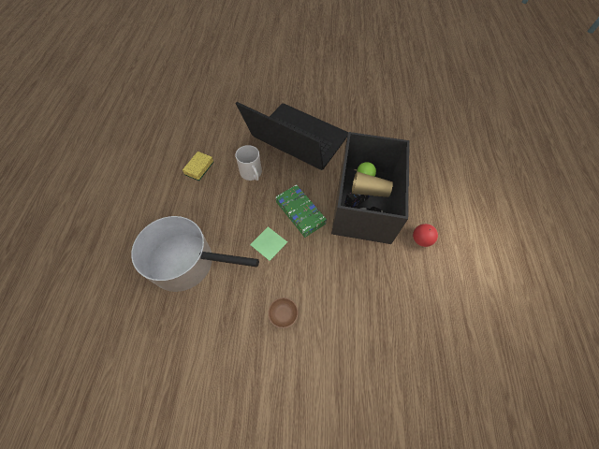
Please tell me the depth of the box at (300, 210) as seen from the camera. Round it.
40 inches

Estimate the camera's range to the sponge at (197, 166). Round it.
44 inches

What is the depth value of the bowl at (283, 312)? Round it.
35 inches

When you look at this picture and think about how far things are from the camera, which would you say is nearer, the pot at (177, 253) or the point at (488, 15)?
the pot at (177, 253)

Estimate how far from the lens the point at (435, 104) is. Round it.
52 inches

How far back from the lens is the point at (318, 220)? Round it.
39 inches

